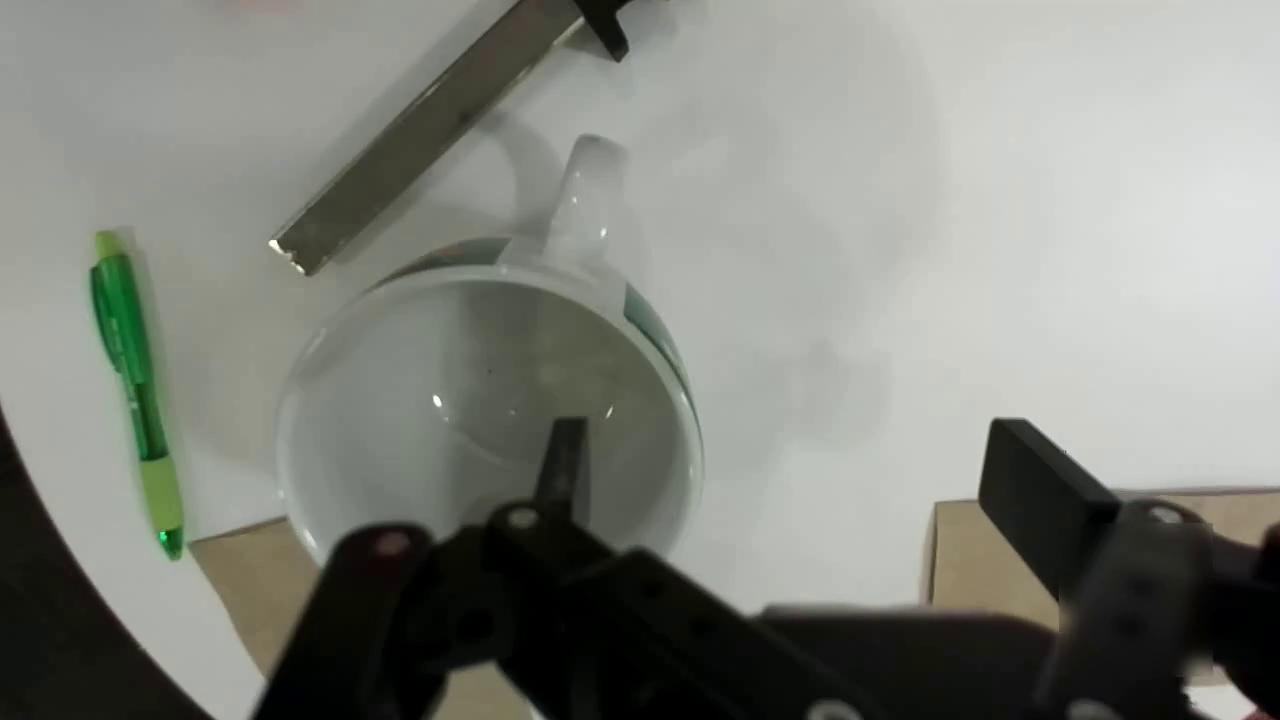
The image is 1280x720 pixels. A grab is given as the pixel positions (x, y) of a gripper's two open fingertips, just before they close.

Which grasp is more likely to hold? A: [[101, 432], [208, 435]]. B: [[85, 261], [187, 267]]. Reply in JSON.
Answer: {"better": "A", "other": "off_balance"}

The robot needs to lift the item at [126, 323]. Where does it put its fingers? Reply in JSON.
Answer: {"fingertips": [[112, 414], [187, 412]]}

